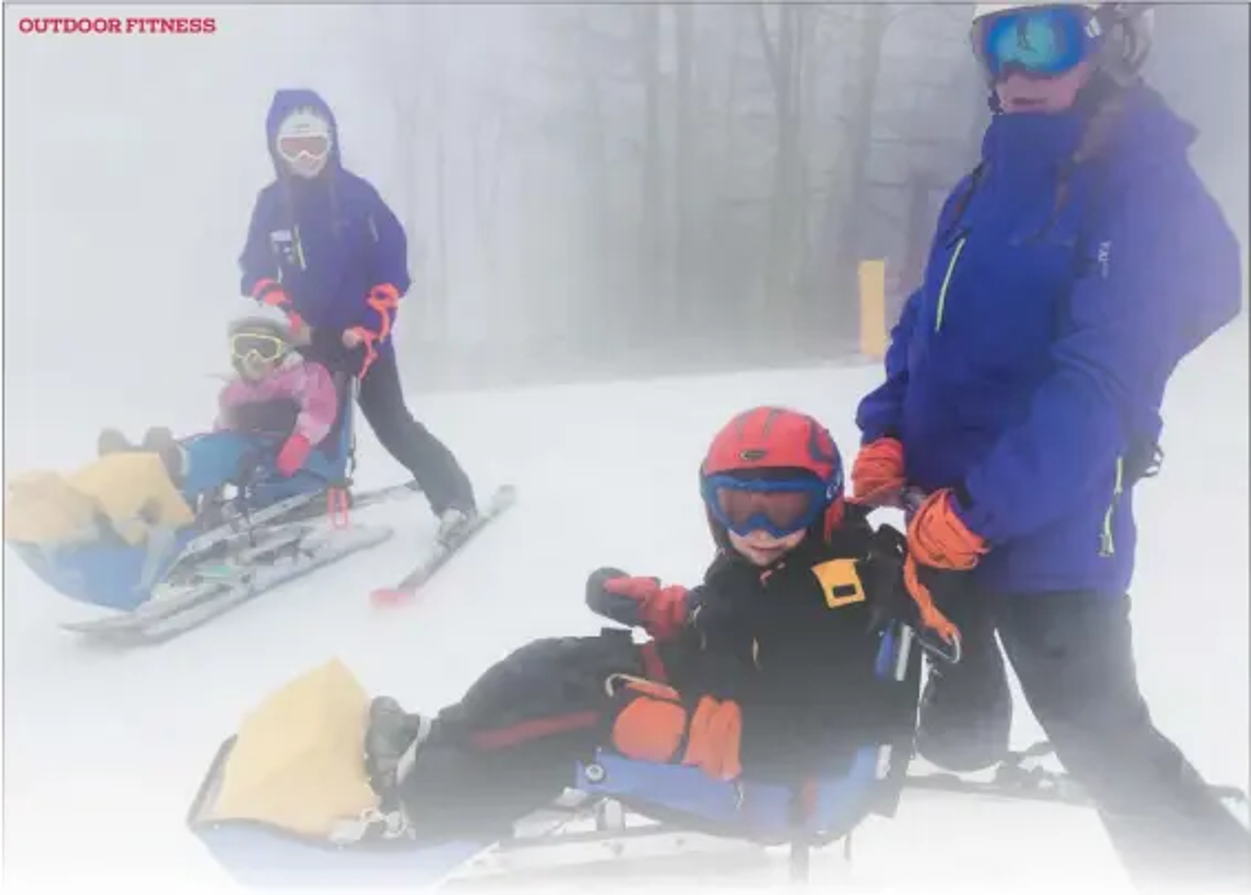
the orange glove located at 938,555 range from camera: 9.6 feet.
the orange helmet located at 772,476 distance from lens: 9.8 feet.
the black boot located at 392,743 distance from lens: 10.1 feet.
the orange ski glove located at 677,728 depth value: 9.8 feet.
